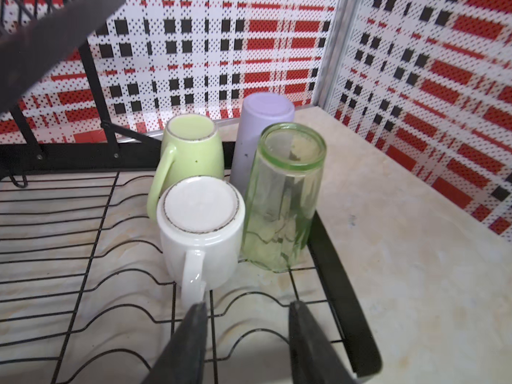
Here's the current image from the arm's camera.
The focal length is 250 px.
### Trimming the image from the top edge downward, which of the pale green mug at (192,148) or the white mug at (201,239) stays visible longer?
the white mug

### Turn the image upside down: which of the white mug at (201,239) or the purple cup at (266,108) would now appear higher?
the white mug

